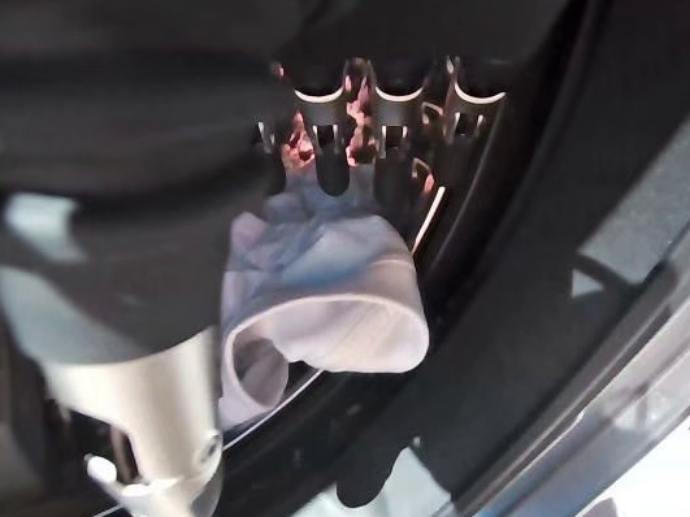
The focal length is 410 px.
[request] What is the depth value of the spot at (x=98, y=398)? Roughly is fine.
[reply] 71 mm.
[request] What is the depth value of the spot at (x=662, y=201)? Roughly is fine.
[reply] 113 mm.
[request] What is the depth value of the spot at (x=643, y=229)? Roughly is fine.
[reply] 115 mm.
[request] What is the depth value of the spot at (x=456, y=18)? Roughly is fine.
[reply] 67 mm.
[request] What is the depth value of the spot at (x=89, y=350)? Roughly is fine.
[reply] 66 mm.
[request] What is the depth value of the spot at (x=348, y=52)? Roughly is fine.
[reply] 69 mm.
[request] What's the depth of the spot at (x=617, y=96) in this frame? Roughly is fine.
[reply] 120 mm.
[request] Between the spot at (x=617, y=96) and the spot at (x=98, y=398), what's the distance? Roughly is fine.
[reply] 148 mm.
